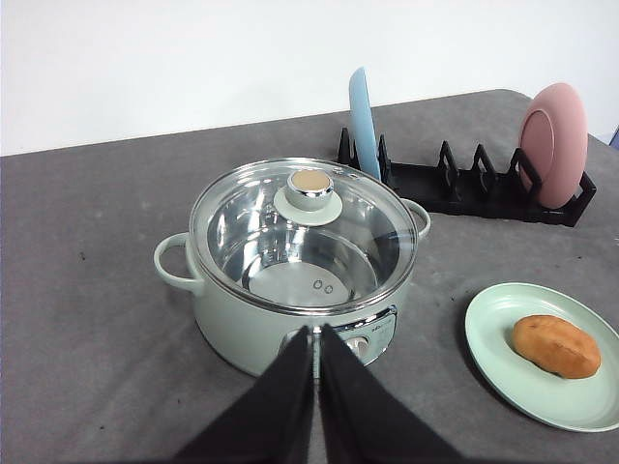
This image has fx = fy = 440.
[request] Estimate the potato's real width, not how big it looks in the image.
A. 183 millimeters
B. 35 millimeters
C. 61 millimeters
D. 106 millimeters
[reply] C. 61 millimeters
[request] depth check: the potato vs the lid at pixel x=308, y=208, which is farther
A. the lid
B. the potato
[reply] B. the potato
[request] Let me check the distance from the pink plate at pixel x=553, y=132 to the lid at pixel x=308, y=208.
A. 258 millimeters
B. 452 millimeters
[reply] B. 452 millimeters
